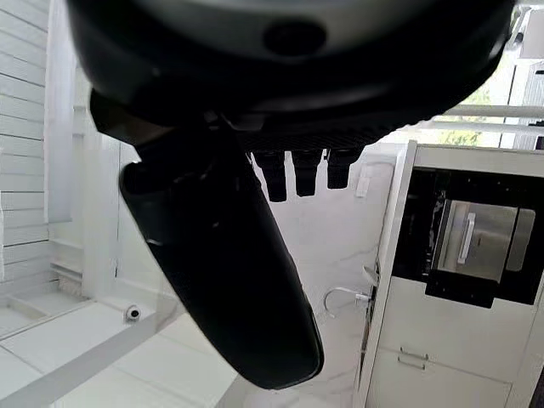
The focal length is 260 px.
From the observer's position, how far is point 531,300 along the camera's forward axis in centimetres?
108.3

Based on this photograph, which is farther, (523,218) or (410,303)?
(410,303)

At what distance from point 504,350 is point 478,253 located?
0.574 metres

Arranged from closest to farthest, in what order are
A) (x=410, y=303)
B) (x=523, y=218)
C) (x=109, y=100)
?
1. (x=109, y=100)
2. (x=523, y=218)
3. (x=410, y=303)

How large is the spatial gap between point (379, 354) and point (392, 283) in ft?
1.281

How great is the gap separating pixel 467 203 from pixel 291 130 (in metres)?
1.154

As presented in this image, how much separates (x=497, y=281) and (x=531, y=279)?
0.300 meters

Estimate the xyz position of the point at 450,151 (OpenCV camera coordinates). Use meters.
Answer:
(0.813, -0.285, 1.157)

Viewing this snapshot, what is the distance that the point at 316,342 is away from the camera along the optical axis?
9.6 cm

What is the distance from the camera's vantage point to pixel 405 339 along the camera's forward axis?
129.1cm

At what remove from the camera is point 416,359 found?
1277mm

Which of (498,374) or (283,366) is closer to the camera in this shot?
(283,366)

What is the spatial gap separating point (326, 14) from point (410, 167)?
1.327m

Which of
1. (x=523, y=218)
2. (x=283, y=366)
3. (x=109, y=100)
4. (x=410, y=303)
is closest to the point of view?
(x=109, y=100)

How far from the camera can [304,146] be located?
3.22 inches

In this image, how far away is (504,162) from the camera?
1088mm

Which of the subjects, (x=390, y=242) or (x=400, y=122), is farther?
(x=390, y=242)

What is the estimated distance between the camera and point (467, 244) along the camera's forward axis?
96.7cm

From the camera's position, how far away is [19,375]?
156.1 cm

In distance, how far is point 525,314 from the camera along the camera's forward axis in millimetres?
1105

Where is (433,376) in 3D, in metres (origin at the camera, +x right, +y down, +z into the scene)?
(0.797, 0.798, 1.254)

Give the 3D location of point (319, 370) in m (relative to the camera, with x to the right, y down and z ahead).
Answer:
(0.018, 0.060, 0.099)

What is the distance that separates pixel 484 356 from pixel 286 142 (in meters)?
1.615
